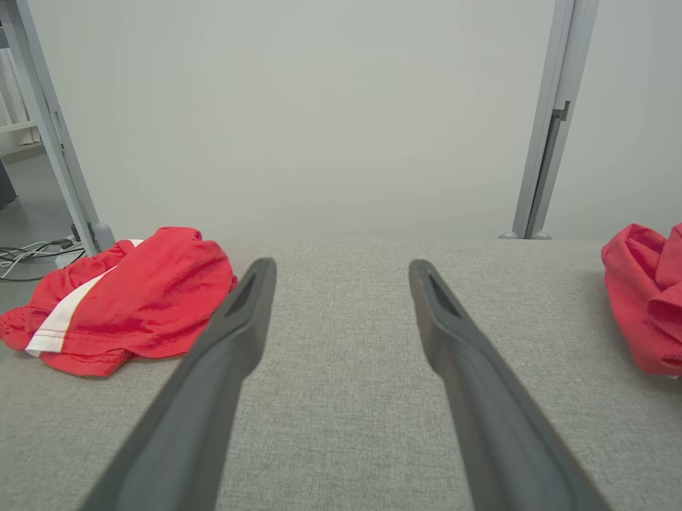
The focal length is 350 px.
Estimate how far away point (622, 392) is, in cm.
22.4
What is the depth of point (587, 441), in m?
0.198
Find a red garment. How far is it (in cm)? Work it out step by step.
Position in the image: (118, 297)
Edges: (5, 343), (232, 272)
Apparent span = sqrt((232 - 5)**2 + (343 - 272)**2) = 238 px
Actual span ~ 20.4 cm
Distance = focal length * actual span / apparent span = 350 * 20.4 / 238 = 30.0 cm
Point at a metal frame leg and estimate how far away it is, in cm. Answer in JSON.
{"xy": [46, 121], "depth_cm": 77.6}
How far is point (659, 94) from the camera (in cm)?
59.1
